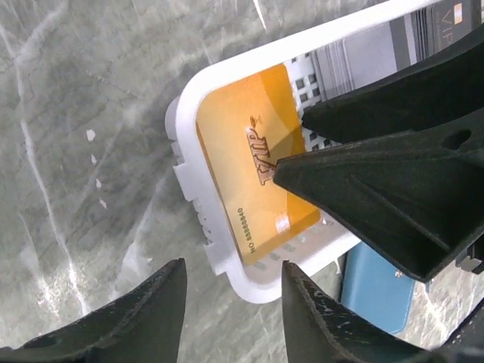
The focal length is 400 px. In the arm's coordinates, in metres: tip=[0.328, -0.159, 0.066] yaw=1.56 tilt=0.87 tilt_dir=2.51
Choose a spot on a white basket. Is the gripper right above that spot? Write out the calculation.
White basket: at (324, 242)
Spot straight below the gripper: (207, 255)
Error right in the picture ≈ 0.068 m
Error up in the picture ≈ -0.004 m
Picture right, in the arm's axes = (cos(yaw), sin(yaw)) = (cos(1.56), sin(1.56)) = (0.011, 1.000)
Picture up, in the arm's axes = (-sin(yaw), cos(yaw)) = (-1.000, 0.011)
Move = error right × picture right + error up × picture up = 0.068 × (0.011, 1.000) + (-0.004) × (-1.000, 0.011) = (0.005, 0.068) m
New position = tip + move = (0.328, -0.159) + (0.005, 0.068) = (0.333, -0.091) m
Length of the move = √(0.005² + 0.068²) = 0.068 m
Lined up (within 0.02 m)? 0.068 ≥ 0.02, so no
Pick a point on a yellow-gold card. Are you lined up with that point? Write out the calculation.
Yellow-gold card: at (248, 124)
Spot straight below the gripper: (207, 255)
Error right in the picture ≈ 0.031 m
Error up in the picture ≈ 0.054 m
Picture right, in the arm's axes = (cos(yaw), sin(yaw)) = (cos(1.56), sin(1.56)) = (0.011, 1.000)
Picture up, in the arm's axes = (-sin(yaw), cos(yaw)) = (-1.000, 0.011)
Move = error right × picture right + error up × picture up = 0.031 × (0.011, 1.000) + 0.054 × (-1.000, 0.011) = (-0.054, 0.032) m
New position = tip + move = (0.328, -0.159) + (-0.054, 0.032) = (0.274, -0.127) m
Length of the move = √((-0.054)² + 0.032²) = 0.063 m
Lined up (within 0.02 m)? 0.063 ≥ 0.02, so no
